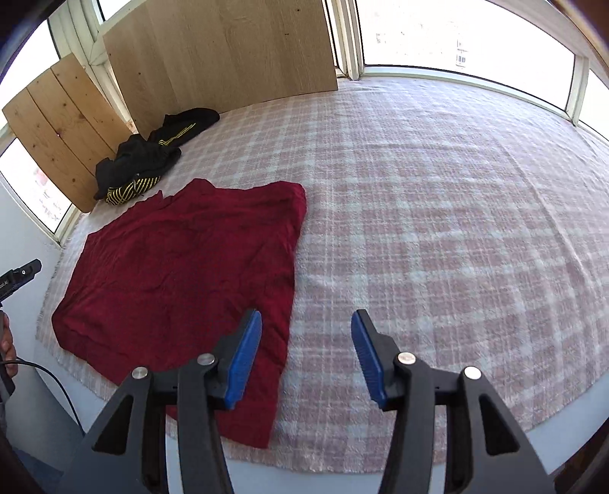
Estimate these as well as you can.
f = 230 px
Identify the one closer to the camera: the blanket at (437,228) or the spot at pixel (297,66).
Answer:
The blanket at (437,228) is the nearer one.
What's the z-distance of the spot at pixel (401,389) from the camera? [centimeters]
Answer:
The camera is 6.5 centimeters from the spot at pixel (401,389).
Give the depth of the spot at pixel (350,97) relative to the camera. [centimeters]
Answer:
The depth is 37.3 centimeters.
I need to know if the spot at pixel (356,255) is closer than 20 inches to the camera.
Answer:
Yes.
